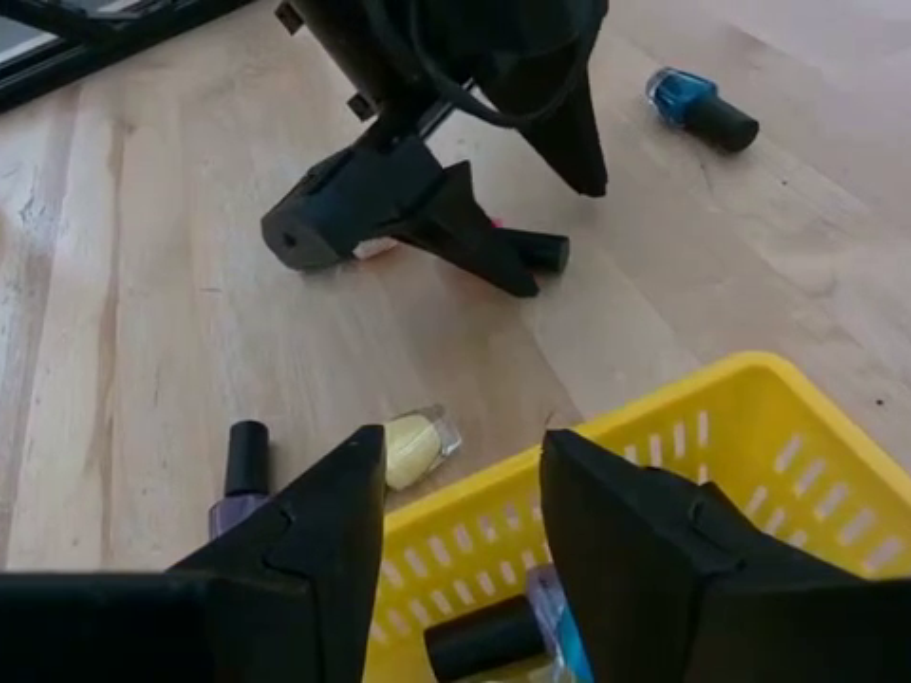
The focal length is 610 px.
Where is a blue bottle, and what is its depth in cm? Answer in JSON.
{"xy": [682, 93], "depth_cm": 28.9}
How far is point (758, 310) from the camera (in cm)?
22.3
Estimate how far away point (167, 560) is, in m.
0.227
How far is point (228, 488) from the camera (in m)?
0.223
